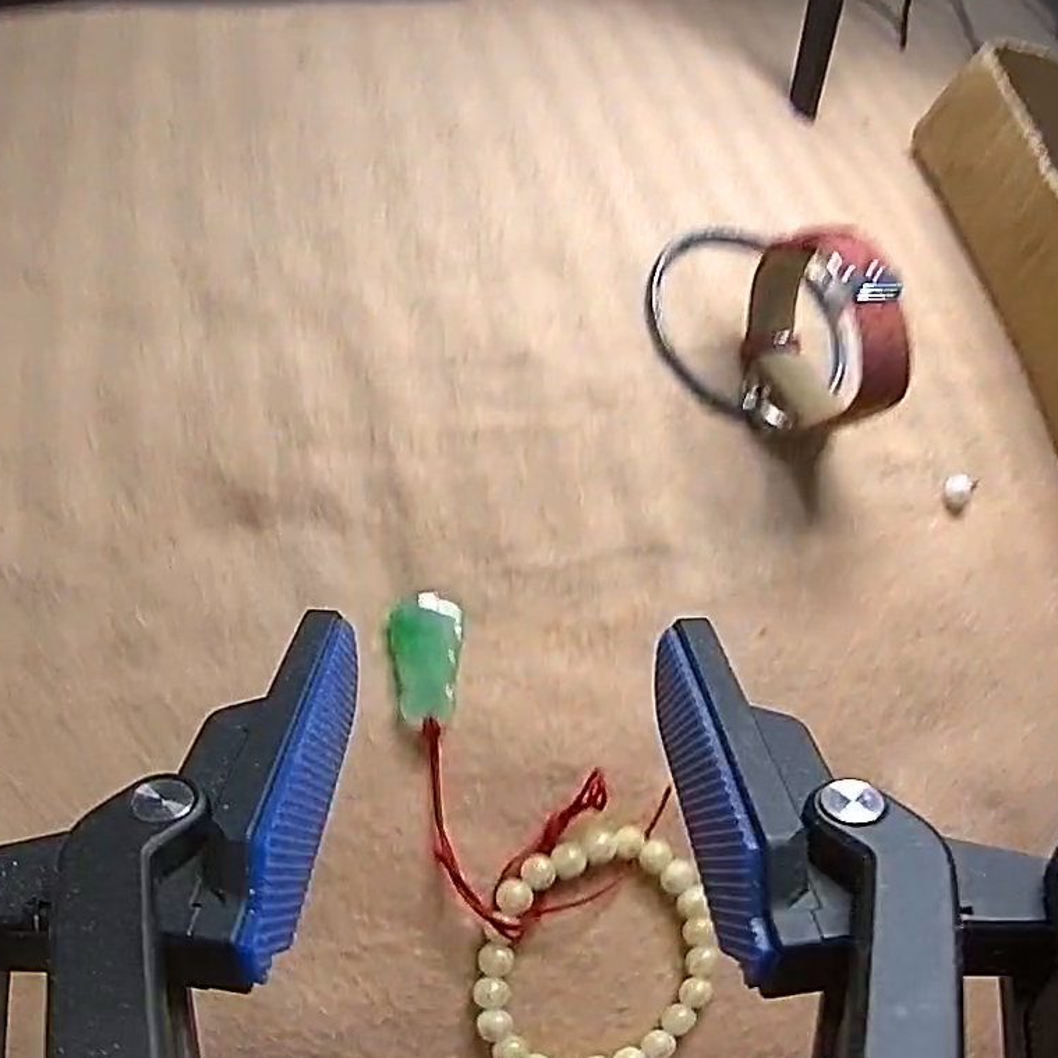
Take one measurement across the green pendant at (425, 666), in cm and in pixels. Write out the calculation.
Real size ≈ 2.9 cm
Edges: (425, 593), (425, 719)
Size in pixels = 719 - 593 = 126 px
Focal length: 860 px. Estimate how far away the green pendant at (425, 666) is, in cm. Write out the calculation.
Distance from the camera = focal length * real size / size in pixels = 860 * 2.9 / 126 = 19.8 cm
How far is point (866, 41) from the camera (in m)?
0.377
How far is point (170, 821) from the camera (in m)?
0.071
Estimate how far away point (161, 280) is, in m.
0.219
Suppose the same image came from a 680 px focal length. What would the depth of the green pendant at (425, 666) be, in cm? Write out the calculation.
Distance from the camera = focal length * real size / size in pixels = 680 * 2.9 / 126 = 15.7 cm
